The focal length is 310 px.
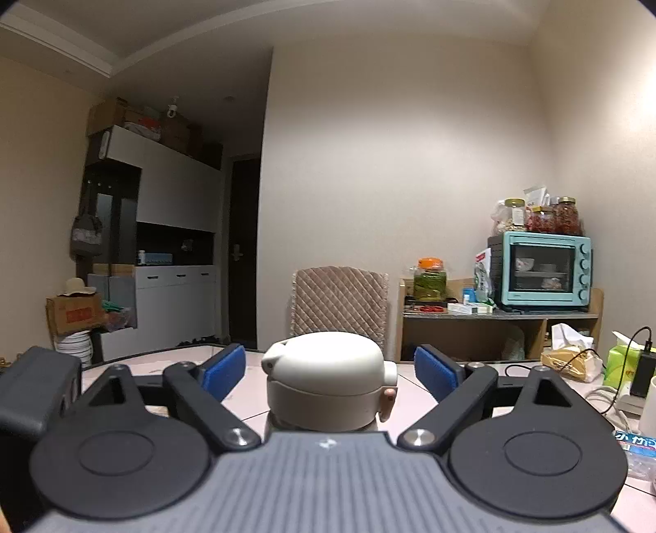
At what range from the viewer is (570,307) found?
38.02 inches

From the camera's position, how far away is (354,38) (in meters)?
1.387

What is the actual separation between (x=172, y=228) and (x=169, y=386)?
9.609ft

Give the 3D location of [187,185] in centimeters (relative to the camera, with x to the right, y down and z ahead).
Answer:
(-133.4, -85.8, 256.8)

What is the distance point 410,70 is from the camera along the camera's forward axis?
1335mm

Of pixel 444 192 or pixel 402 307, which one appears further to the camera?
pixel 444 192

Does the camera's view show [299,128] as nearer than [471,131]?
No

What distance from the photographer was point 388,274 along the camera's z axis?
1.299 meters

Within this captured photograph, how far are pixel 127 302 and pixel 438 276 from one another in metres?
2.189

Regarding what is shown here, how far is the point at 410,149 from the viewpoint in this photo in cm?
136.6

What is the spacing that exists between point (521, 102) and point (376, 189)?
99.6cm

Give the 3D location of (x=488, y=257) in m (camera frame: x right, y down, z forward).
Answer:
(0.640, -0.076, 1.108)

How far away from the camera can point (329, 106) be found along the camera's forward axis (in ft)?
4.744

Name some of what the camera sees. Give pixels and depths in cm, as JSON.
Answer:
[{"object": "quilted chair", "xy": [340, 301], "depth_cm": 131.4}, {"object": "teal oven", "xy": [541, 268], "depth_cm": 101.4}]

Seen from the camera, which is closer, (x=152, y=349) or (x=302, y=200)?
(x=302, y=200)

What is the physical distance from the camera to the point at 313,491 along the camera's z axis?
4.1 cm

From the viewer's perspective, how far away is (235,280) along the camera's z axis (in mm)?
3216

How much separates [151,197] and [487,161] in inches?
94.57
